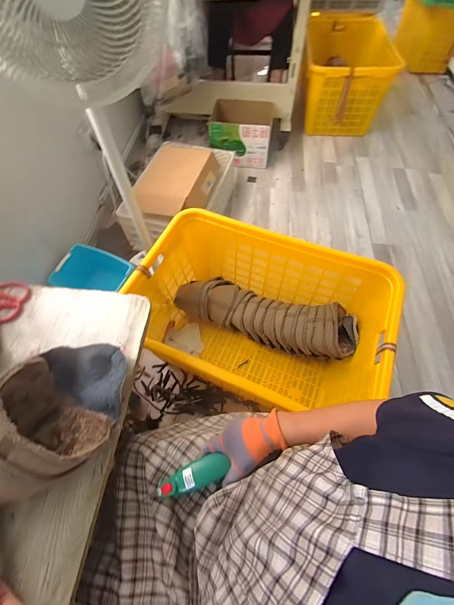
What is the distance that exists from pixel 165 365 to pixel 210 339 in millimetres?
213

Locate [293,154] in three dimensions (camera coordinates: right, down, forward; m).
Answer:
(0.455, -1.007, 1.856)

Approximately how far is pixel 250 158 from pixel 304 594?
189.7cm

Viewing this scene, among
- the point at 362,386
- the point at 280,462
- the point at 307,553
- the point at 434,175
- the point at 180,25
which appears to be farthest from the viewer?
the point at 434,175

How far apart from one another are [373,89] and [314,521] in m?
2.23

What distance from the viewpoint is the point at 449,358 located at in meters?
1.09

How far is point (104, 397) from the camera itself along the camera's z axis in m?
0.47

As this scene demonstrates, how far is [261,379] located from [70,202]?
1225mm

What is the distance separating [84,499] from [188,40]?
6.168 feet

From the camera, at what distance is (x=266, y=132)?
62.19 inches

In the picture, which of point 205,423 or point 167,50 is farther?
point 167,50

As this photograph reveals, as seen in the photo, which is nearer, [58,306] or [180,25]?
[58,306]

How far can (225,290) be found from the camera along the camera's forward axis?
109.6 centimetres

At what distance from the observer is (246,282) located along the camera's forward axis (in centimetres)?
115.0

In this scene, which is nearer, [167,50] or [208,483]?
[208,483]

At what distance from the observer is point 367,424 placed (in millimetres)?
389

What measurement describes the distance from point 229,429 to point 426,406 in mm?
288

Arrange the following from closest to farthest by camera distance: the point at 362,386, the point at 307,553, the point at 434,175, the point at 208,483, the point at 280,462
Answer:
the point at 307,553
the point at 280,462
the point at 208,483
the point at 362,386
the point at 434,175

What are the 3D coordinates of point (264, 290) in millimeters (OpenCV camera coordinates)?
(158, -50, 1141)

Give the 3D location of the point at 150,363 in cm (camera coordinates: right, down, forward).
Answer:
(-31.2, 25.2, 112.0)

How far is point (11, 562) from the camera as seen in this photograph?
0.41 meters

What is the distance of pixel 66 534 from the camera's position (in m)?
0.42

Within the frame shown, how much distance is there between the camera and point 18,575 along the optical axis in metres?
0.40
